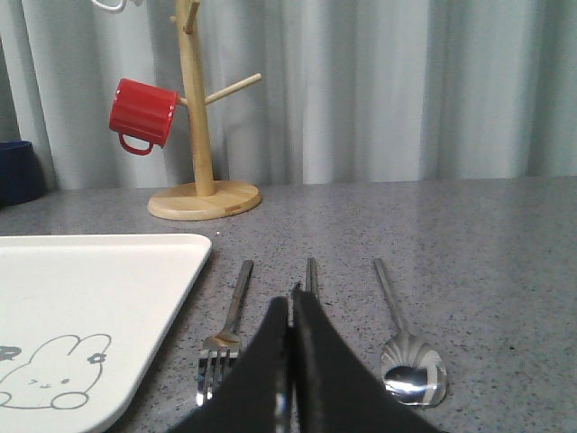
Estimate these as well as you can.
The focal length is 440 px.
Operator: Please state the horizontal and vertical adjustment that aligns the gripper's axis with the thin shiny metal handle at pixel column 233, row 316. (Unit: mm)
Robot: 43 millimetres left; 120 millimetres down.
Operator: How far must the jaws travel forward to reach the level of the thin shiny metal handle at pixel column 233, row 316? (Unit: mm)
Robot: 180 millimetres.
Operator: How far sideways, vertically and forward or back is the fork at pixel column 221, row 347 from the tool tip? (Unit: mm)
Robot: 42 millimetres left; 102 millimetres down; 121 millimetres forward.
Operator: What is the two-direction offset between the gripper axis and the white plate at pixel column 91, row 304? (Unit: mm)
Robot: 159 millimetres left; 127 millimetres down.
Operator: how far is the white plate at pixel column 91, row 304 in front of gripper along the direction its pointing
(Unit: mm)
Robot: 206 millimetres.
